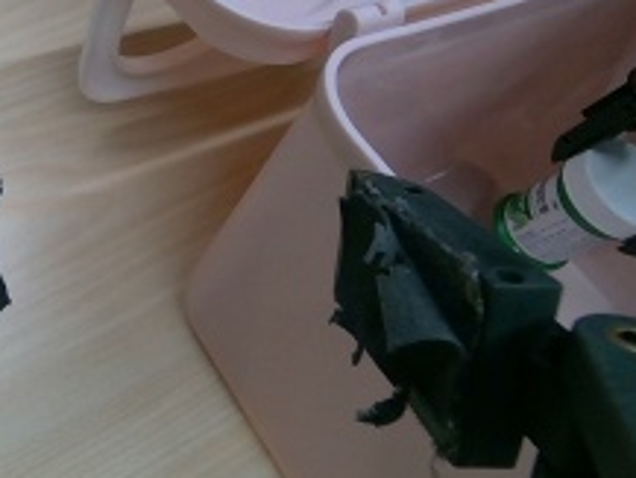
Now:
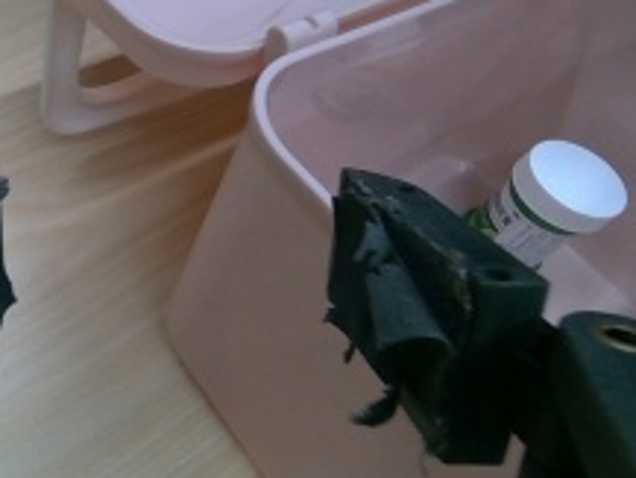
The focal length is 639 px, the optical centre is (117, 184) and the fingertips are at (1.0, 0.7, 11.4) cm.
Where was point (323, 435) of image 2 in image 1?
[332, 419]
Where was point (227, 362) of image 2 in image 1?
[249, 339]
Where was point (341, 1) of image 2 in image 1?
out of view
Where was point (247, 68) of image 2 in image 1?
[311, 49]
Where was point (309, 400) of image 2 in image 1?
[320, 382]
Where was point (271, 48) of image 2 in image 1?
[339, 30]
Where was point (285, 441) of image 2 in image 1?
[300, 420]
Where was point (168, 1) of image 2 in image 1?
out of view
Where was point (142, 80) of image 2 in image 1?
[180, 55]
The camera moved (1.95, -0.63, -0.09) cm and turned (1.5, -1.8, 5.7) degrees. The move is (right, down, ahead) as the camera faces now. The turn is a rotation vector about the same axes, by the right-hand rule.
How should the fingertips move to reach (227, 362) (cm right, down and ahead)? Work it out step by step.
Match in image 1: (249, 339)
Lens distortion: small
Without the rotation = (249, 339) rotated by (-1.5, 1.8, -5.7) degrees = (287, 343)
Parallax in x = 287 - 227 = 60 px
Pixels from centre = 287 - 117 = 170 px
Depth = (focal length * move right - pixels from centre * move ahead) / parallax = (639 * 1.95 - 170 * (-0.09)) / 60 = (1246.05 - (-15.3)) / 60 = 1261.35 / 60 = 21.0 cm
Right of the camera = (x - centre x) * depth / focal length = (227 - 117) * 21.0 / 639 = 3.6 cm
Down from the camera = (y - centre y) * depth / focal length = (362 - 184) * 21.0 / 639 = 5.8 cm
From the fingertips = (right, down, depth) - fingertips = (3.6, 5.8, 21.0) - (1.0, 0.7, 11.4) = (2.6, 5.1, 9.6) cm
Would closing now pinch that exact spot? no
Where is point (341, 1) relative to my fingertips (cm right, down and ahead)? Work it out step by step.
Match in image 1: out of view, so can't triangulate
Depth by eye: about 21.0 cm
Right of the camera = (x - centre x) * depth / focal length = (341 - 117) * 21.0 / 639 = 7.4 cm
Down from the camera = (y - centre y) * depth / focal length = (1 - 184) * 21.0 / 639 = -6.0 cm
From the fingertips = (right, down, depth) - fingertips = (7.4, -6.0, 21.0) - (1.0, 0.7, 11.4) = (6.4, -6.7, 9.6) cm
Would closing now pinch that exact spot? no
